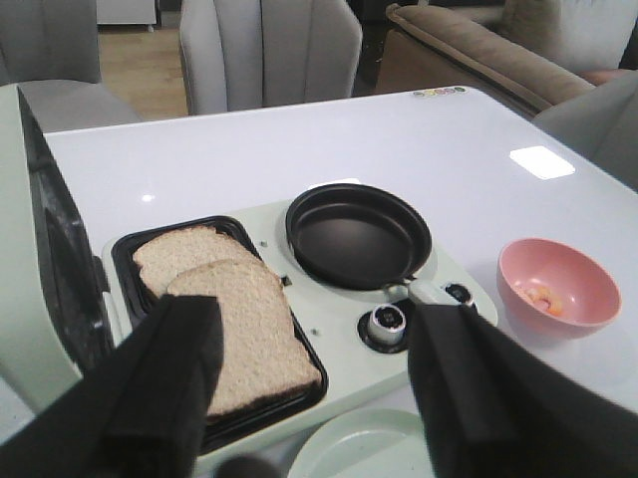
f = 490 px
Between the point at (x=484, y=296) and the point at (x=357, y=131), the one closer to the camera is the point at (x=484, y=296).
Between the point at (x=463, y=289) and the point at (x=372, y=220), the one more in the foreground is the point at (x=463, y=289).
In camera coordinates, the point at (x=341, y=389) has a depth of 41.2 cm.
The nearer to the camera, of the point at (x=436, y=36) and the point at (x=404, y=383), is the point at (x=404, y=383).
